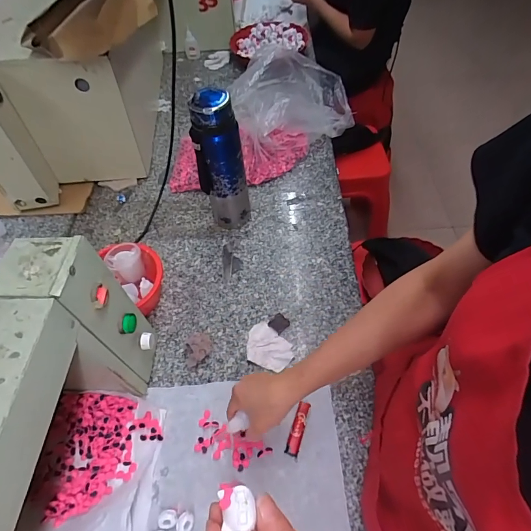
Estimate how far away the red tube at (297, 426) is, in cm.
54.7
